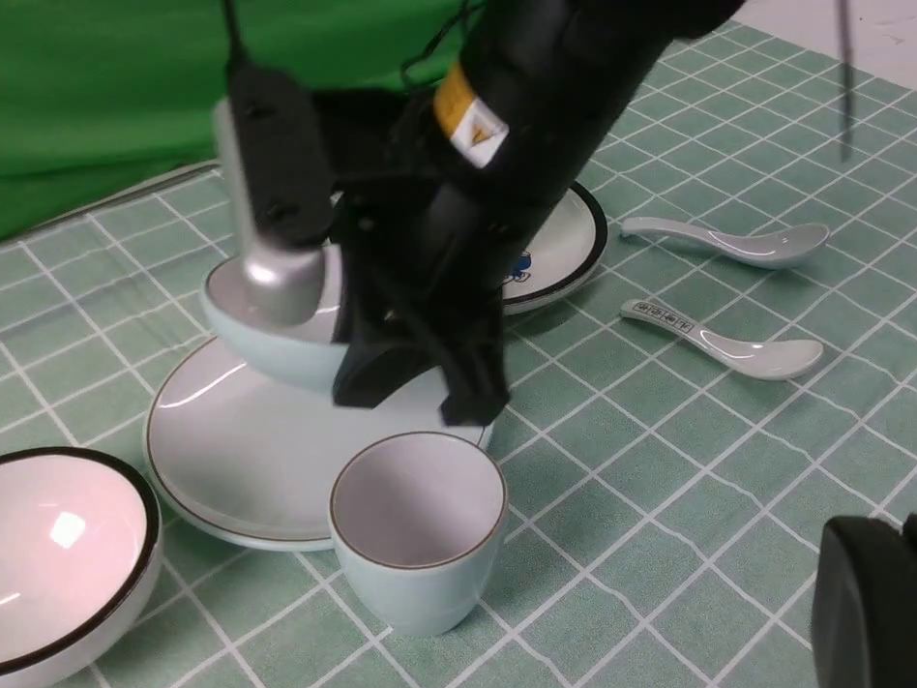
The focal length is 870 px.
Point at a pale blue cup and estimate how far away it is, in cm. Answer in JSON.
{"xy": [414, 503], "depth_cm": 40.2}
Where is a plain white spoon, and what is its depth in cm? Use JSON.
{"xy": [733, 243], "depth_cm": 62.0}
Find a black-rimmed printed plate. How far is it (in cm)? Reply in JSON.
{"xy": [558, 252], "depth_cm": 60.2}
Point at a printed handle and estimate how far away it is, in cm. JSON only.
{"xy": [724, 344], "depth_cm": 54.2}
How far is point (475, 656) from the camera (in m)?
0.388
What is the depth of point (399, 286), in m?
0.324
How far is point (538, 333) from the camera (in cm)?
55.2
